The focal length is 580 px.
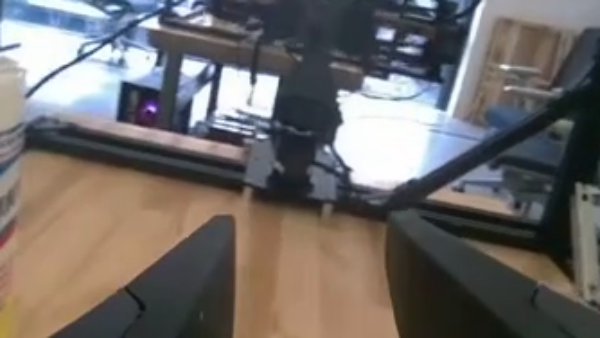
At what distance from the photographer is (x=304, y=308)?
0.559 meters

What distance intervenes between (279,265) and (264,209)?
5.52 inches

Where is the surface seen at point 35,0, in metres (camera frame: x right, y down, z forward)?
(-2.028, -1.283, 4.247)

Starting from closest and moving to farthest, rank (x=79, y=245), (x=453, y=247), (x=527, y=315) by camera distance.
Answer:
(x=527, y=315), (x=453, y=247), (x=79, y=245)

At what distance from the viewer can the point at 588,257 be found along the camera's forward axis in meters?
0.742

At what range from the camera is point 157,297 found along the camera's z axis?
0.234 ft

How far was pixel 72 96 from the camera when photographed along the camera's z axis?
135.37 inches

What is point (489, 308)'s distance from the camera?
71 mm

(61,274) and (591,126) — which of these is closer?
(61,274)

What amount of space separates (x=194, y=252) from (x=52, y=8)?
4.733m

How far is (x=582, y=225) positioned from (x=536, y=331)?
772 mm

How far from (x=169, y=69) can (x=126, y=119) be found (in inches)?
22.09

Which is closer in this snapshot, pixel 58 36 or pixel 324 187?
pixel 324 187

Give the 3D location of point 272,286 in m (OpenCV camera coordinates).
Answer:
(-0.029, 0.116, 0.584)

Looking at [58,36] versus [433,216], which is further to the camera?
[58,36]

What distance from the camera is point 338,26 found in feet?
1.399

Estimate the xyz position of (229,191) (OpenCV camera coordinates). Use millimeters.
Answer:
(-97, 30, 788)

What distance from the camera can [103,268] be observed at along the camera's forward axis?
0.545 m

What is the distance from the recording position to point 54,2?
4.241 metres

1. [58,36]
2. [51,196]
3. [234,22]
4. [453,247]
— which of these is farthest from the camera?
[58,36]

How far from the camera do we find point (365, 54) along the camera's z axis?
0.450 meters

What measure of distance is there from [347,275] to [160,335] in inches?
23.12

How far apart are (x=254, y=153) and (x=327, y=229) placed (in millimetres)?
186
